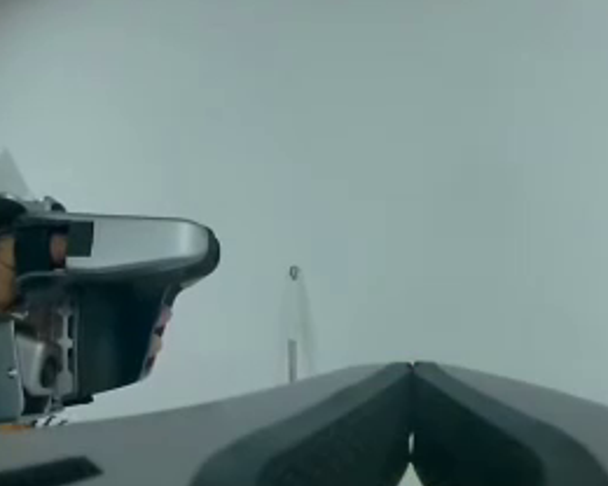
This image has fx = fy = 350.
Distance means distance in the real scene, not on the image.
How far would I have to move to get from point (450, 239) to point (328, 185) in a straight line? -> 31.1 cm
Work out how far point (574, 50) is from the camera's viewpoint. -> 63.7 cm
Tell me the distance between the camera and point (246, 150). -> 89.9 cm
From the camera, how far is point (557, 57)? -> 65.3 cm
what depth is point (510, 87) at -> 69.5 cm
Give me the depth of point (450, 239). -> 74.3 cm
